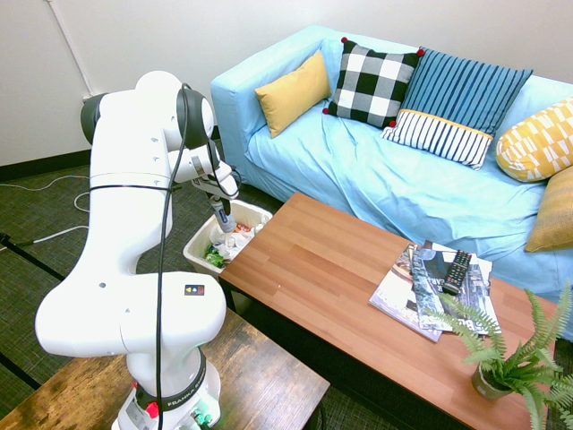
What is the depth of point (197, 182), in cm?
120.8
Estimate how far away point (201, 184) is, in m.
1.20
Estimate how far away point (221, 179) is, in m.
1.10
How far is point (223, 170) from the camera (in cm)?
110.0
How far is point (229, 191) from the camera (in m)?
1.12
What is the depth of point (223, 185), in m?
1.10
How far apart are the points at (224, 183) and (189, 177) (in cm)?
13.2
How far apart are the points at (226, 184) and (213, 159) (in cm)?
13.3
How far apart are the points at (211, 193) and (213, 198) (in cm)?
2.0
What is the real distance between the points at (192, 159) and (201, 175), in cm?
5.8
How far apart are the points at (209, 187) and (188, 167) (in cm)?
20.9
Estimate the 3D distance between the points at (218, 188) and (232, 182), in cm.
5.4
